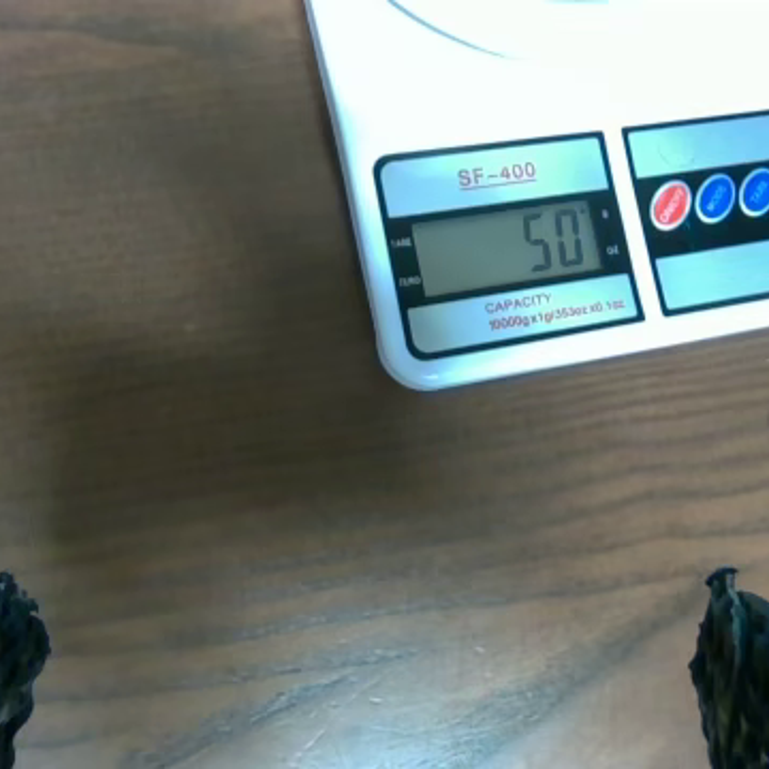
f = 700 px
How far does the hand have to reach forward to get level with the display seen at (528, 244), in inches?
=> Approximately 4.6 in.
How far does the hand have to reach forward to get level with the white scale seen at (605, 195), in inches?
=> Approximately 5.0 in.
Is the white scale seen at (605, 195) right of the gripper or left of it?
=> It's right for the white scale seen at (605, 195).
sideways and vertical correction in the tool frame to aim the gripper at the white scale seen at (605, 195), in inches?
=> Move the gripper 2.6 in to the right and 1.4 in up.
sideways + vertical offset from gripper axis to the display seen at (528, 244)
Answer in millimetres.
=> The alignment correction needed for the display seen at (528, 244) in the end effector's frame is 42 mm to the right and 23 mm up.
